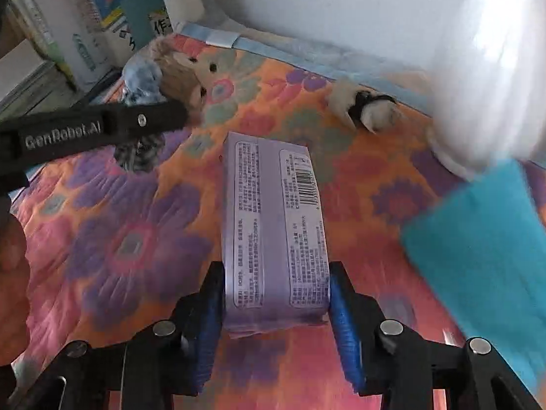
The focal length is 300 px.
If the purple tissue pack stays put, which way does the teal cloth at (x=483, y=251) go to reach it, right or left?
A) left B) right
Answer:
A)
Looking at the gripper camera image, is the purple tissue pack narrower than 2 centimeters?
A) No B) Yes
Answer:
A)
